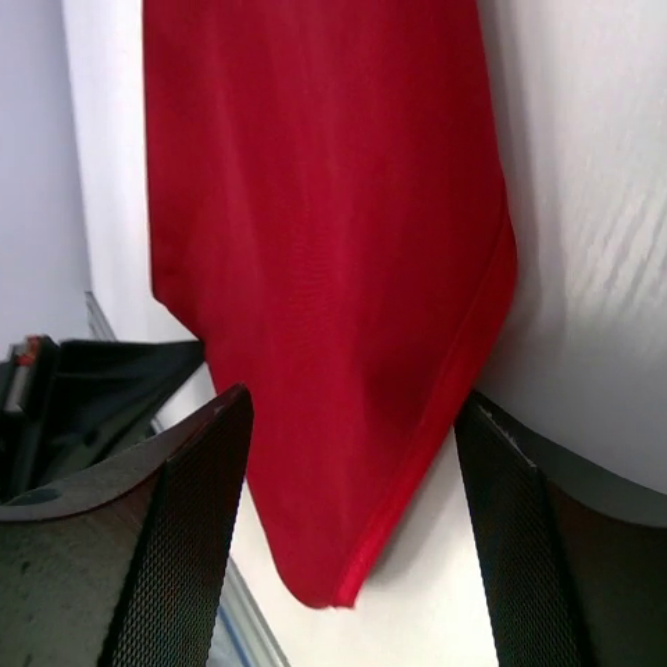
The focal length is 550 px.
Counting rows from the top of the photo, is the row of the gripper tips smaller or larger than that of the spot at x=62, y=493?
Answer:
Smaller.
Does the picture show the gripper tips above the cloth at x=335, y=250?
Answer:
No.
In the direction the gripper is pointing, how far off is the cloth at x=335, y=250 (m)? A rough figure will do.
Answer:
Approximately 0.05 metres.
